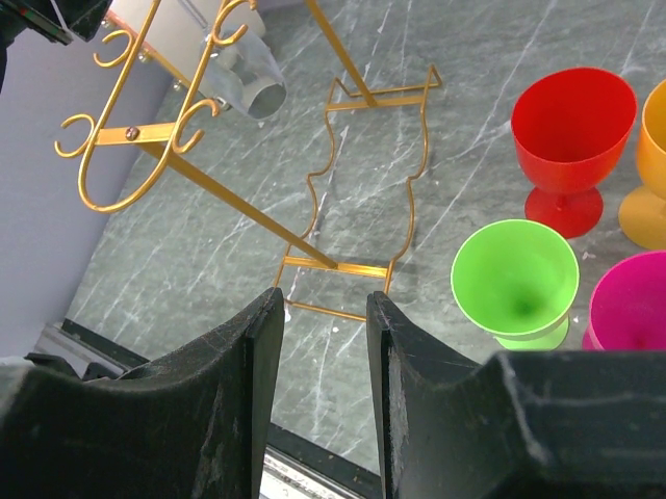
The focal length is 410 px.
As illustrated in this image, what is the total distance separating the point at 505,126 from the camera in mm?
504

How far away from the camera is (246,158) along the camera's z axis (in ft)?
2.309

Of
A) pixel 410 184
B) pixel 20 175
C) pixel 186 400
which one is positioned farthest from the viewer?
pixel 20 175

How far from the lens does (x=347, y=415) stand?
472 millimetres

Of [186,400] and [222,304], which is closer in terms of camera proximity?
[186,400]

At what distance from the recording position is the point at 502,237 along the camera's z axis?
313 mm

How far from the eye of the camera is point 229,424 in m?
0.081

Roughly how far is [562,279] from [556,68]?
1.052ft

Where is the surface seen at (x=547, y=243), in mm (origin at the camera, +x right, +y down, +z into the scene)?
(153, -2, 300)

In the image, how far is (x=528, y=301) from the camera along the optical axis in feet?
1.217

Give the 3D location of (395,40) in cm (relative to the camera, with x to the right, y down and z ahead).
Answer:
(8.6, -32.4, 63.7)

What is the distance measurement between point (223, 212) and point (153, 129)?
44.7cm

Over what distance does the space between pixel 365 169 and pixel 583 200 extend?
10.76 inches

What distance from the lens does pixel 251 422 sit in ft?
0.320

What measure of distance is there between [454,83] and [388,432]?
554 millimetres

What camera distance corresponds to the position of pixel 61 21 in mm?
353

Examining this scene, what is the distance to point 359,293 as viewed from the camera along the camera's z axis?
517 millimetres

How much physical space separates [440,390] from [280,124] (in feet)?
2.257

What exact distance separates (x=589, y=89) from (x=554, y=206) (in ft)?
0.496

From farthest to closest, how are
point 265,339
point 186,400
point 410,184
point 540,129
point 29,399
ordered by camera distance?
1. point 410,184
2. point 540,129
3. point 265,339
4. point 186,400
5. point 29,399

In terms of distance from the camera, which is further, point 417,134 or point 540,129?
point 417,134

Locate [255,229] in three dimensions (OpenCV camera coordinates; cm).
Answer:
(-13.3, -2.7, 63.8)

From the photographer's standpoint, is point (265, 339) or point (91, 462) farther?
point (265, 339)
